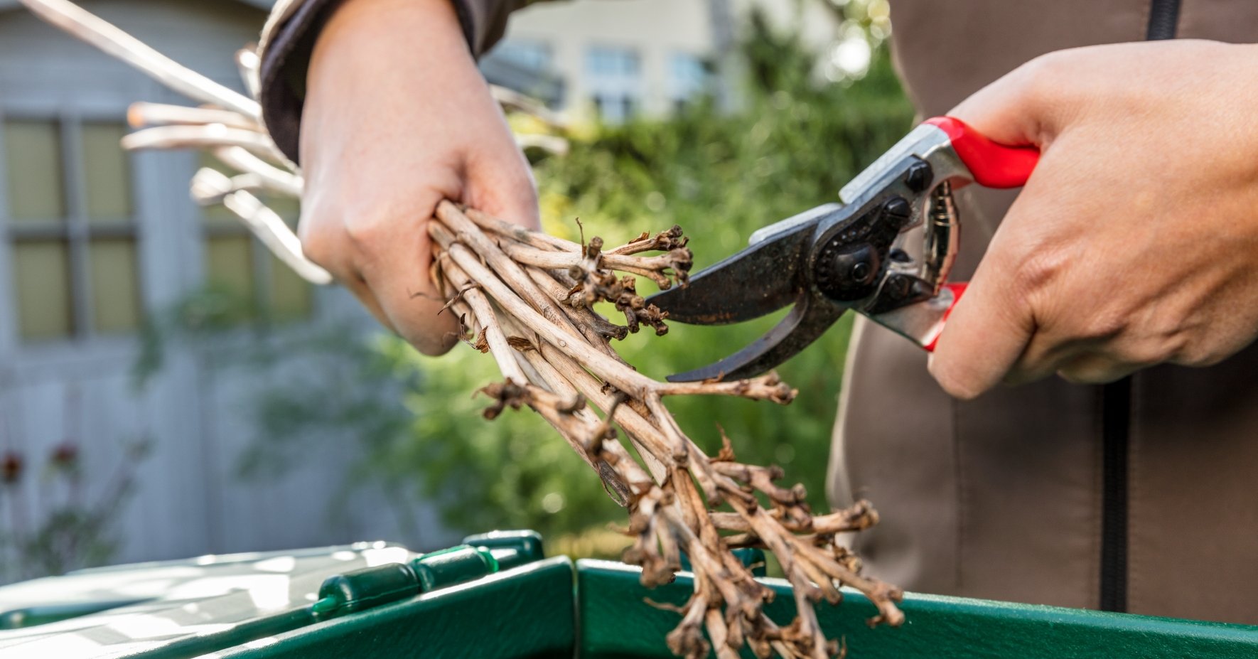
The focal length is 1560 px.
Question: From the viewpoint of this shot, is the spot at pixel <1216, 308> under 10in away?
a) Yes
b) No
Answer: b) No

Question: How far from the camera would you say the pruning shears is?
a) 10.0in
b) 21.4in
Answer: b) 21.4in

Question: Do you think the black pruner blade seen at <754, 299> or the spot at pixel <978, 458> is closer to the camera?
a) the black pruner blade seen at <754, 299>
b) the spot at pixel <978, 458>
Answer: a) the black pruner blade seen at <754, 299>

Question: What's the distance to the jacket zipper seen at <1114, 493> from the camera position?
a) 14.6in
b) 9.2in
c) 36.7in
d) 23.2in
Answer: d) 23.2in

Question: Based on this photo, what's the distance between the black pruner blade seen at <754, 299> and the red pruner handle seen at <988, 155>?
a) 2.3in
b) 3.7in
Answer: b) 3.7in

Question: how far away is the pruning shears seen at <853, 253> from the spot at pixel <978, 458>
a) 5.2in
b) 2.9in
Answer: a) 5.2in

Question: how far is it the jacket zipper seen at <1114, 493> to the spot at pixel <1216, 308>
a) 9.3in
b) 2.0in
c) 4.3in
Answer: c) 4.3in

